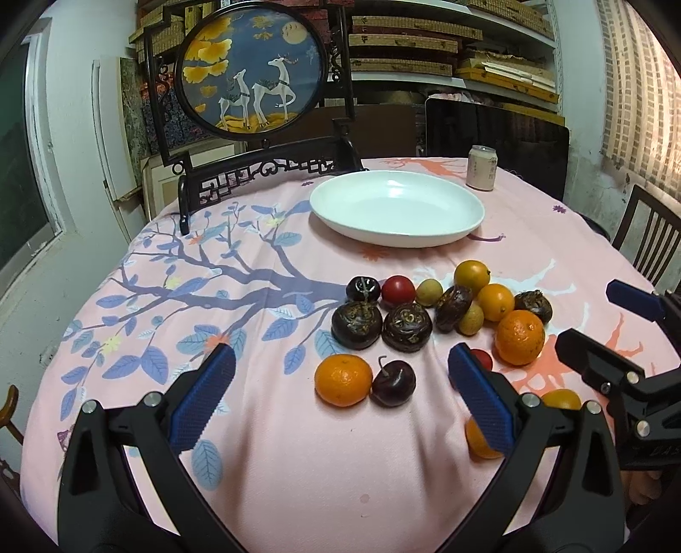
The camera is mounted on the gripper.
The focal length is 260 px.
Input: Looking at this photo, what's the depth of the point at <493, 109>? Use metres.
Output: 0.943 m
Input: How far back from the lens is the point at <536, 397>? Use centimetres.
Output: 6.2 cm
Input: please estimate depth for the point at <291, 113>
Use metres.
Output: 0.453 m
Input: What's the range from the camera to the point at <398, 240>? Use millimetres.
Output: 275 mm
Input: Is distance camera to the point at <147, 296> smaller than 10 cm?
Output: No
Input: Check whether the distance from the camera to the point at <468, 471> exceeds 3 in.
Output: Yes
